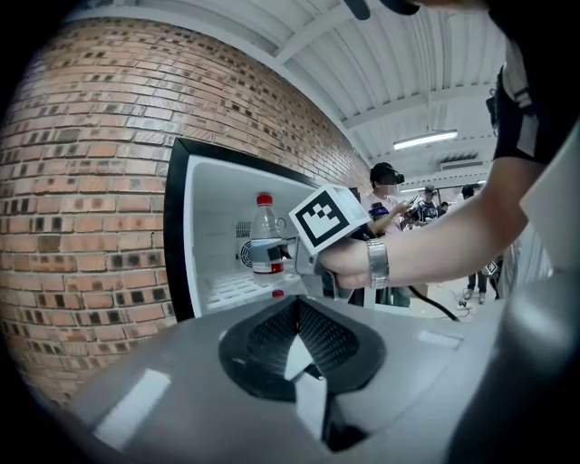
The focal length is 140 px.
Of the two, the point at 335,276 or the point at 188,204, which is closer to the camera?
the point at 188,204

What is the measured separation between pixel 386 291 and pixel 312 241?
4.077ft

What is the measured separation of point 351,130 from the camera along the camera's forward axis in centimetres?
188.6

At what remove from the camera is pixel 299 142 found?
911mm

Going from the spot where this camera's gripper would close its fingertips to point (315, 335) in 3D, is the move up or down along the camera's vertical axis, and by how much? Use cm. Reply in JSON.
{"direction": "down", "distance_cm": 2.1}

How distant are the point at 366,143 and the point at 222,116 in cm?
302.1

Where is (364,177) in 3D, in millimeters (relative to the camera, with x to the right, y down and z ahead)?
(1295, -948, 2250)

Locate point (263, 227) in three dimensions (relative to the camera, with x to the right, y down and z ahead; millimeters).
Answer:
(-56, -2, 251)

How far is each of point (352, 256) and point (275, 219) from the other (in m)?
0.164

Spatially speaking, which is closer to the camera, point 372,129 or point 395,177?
point 395,177

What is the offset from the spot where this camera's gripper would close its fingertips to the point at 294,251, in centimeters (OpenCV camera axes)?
(-0.6, -2.2, 7.8)

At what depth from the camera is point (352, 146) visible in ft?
6.292

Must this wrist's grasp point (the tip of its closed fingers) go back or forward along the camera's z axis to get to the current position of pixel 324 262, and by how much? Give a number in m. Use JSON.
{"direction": "forward", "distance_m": 0.066}

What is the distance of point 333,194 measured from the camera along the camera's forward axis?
15.7 cm

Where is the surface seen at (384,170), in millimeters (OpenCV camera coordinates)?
(741, -475, 948)

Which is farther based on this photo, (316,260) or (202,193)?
(202,193)

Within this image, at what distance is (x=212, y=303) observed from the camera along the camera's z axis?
0.172m

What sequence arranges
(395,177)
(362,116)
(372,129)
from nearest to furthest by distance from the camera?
(395,177), (362,116), (372,129)

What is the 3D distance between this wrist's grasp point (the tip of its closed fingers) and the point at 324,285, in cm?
9.4

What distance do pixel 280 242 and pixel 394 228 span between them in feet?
3.889

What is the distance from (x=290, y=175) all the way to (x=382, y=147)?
11.604 ft

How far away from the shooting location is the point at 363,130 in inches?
82.00

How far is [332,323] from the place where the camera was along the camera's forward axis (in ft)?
0.227

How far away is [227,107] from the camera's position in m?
0.519

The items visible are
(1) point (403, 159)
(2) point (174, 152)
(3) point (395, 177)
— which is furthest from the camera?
(1) point (403, 159)

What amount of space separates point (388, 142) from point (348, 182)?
6.827ft

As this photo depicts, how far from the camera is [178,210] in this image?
123mm
